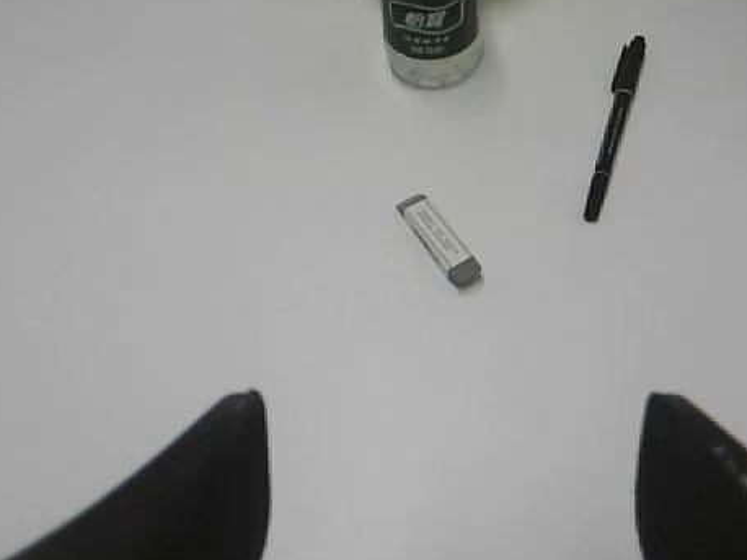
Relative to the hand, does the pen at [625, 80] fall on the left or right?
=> right
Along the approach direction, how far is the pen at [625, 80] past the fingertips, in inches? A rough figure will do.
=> 15
